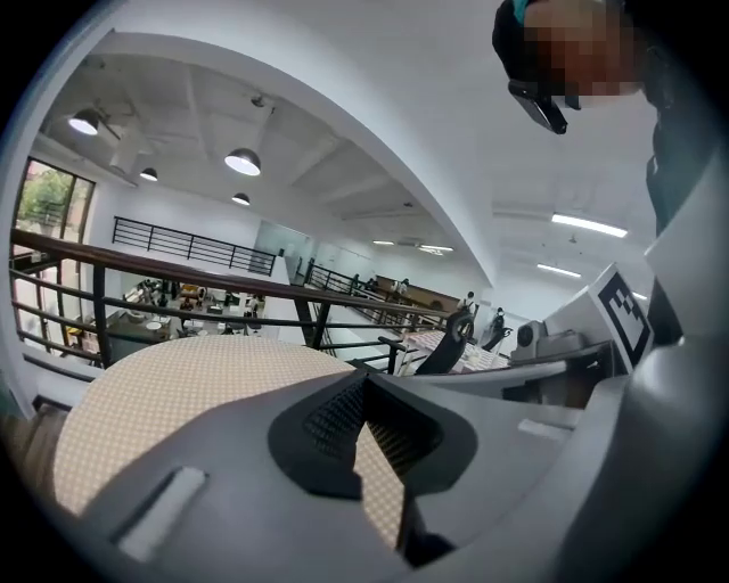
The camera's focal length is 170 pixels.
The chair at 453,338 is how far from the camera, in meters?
0.846
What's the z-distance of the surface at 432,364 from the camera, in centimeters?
97.9
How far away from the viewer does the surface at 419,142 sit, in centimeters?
141.3
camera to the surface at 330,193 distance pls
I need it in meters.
6.035
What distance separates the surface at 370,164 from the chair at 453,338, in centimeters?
461.1
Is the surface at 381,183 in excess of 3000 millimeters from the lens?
yes
